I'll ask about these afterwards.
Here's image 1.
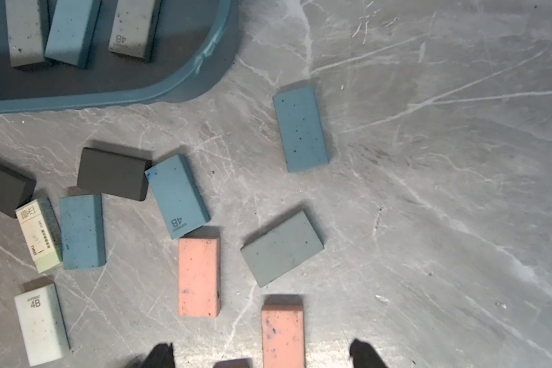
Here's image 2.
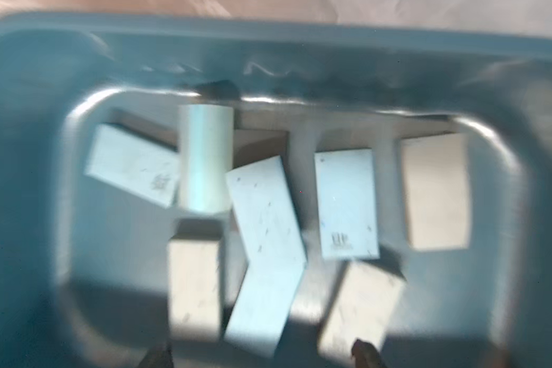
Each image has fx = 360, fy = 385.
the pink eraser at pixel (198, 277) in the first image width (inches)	1.0
